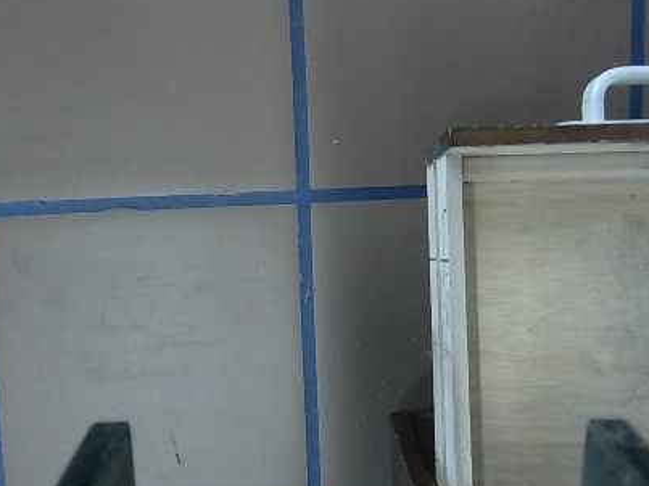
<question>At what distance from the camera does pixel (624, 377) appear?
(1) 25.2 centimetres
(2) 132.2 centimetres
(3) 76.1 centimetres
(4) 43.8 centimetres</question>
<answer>4</answer>
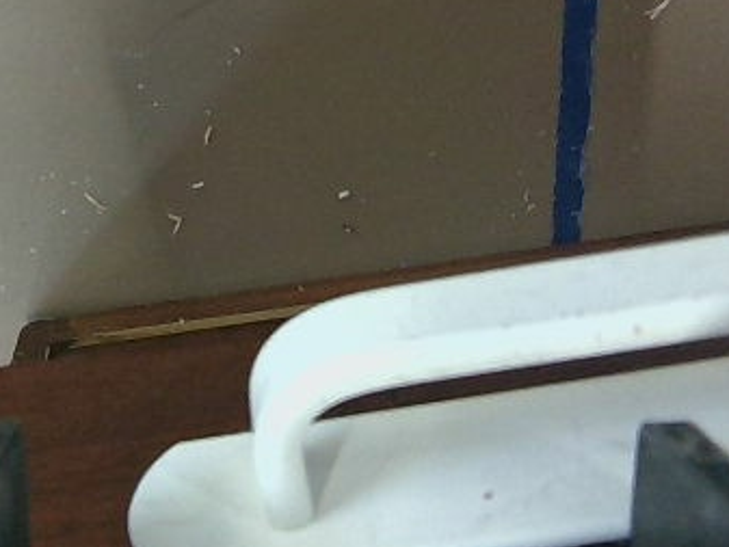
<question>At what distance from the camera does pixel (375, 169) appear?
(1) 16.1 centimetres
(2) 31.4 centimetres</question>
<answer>2</answer>
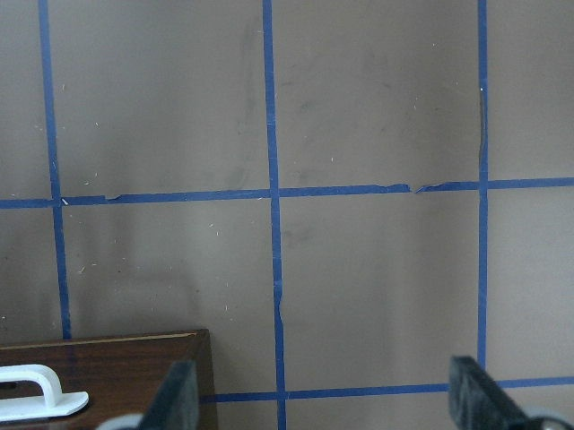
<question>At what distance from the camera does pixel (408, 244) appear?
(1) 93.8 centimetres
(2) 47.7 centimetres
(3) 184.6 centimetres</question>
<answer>2</answer>
